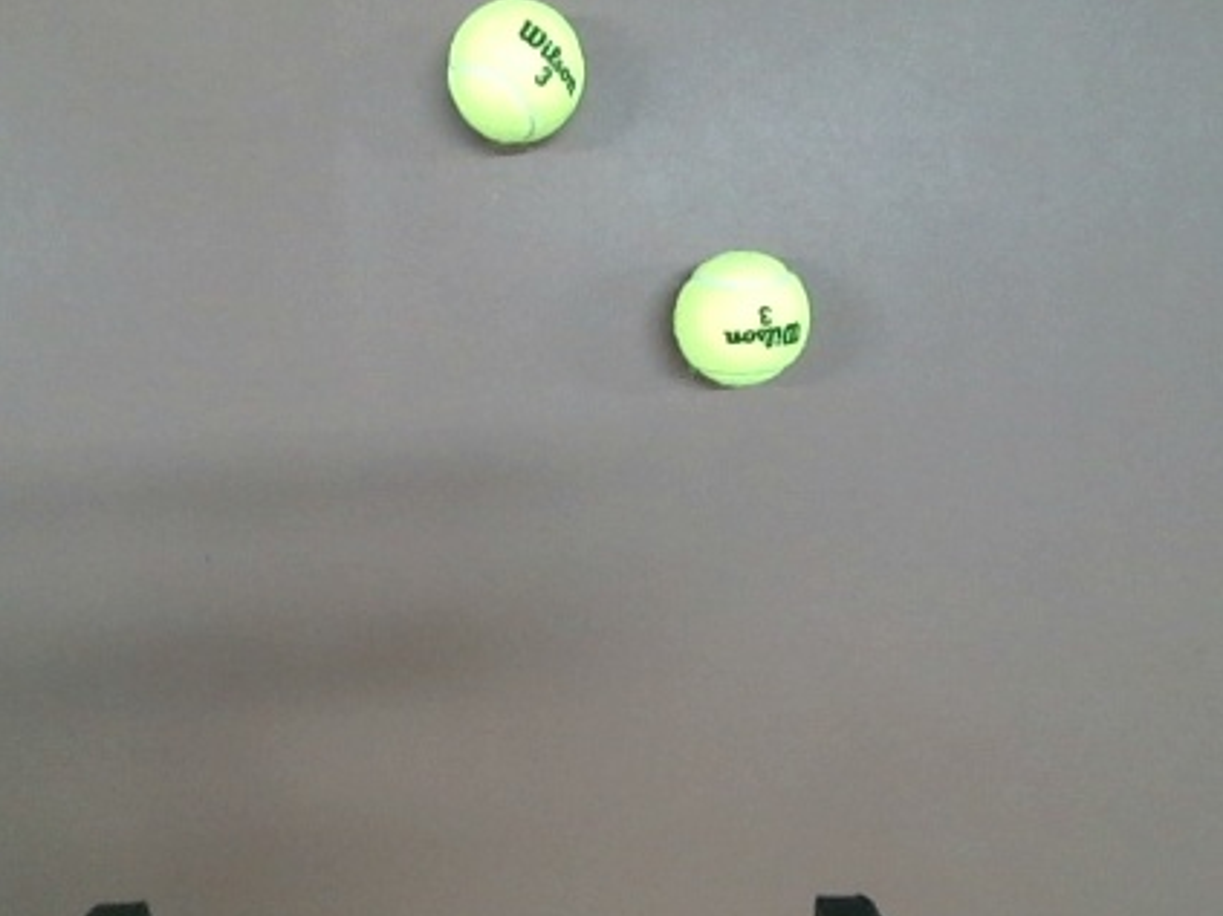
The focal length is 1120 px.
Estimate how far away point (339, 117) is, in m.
0.59
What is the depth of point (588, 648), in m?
0.65
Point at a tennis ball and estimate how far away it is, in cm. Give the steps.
Position in the image: (516, 59)
Edge pixels: (449, 70), (582, 70)
Apparent span = 582 - 449 = 133 px
Physical span ~ 6.4 cm
Distance from the camera = focal length * physical span / apparent span = 1120 * 6.4 / 133 = 53.9 cm
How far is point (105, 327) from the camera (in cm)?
61.9
